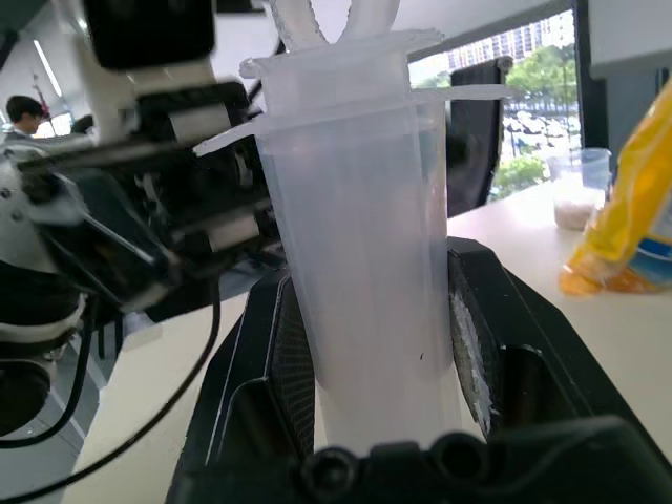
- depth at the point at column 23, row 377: 0.25 metres.
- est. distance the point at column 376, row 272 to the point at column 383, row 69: 0.04 metres.
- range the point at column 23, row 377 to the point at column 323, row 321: 0.25 metres.
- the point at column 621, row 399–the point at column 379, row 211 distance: 0.05 metres.
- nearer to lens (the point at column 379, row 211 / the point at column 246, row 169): The point at column 379, row 211.
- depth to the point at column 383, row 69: 0.07 metres.
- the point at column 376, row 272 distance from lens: 0.08 metres.
